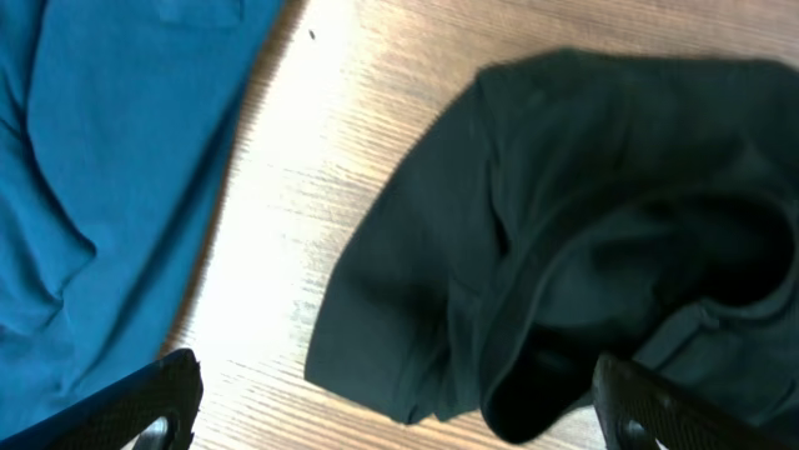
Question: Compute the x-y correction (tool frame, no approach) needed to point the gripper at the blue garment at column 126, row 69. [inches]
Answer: Left 4.9 in and up 2.2 in

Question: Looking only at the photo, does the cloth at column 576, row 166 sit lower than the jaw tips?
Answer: No

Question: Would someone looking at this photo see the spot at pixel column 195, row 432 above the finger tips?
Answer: No

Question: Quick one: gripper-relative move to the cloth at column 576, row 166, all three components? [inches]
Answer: Right 3.2 in, up 0.6 in and forward 4.3 in

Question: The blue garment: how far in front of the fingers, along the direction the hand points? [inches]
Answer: 4.9 in

